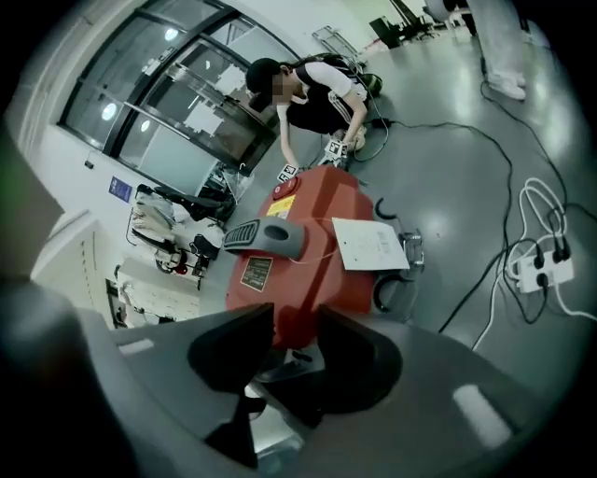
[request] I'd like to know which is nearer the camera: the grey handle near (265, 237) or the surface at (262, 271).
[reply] the grey handle near (265, 237)
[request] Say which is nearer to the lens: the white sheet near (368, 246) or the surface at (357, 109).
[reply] the white sheet near (368, 246)
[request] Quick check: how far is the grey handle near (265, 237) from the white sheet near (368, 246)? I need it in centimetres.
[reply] 9.8 cm
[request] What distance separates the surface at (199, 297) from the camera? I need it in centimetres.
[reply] 219.8 cm
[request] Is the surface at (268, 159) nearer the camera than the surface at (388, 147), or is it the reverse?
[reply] the surface at (388, 147)
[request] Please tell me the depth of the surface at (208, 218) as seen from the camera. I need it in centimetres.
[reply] 207.4 cm
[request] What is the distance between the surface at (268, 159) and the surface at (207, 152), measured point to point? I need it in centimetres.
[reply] 107.2 cm
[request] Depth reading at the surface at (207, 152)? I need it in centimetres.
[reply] 196.0 cm
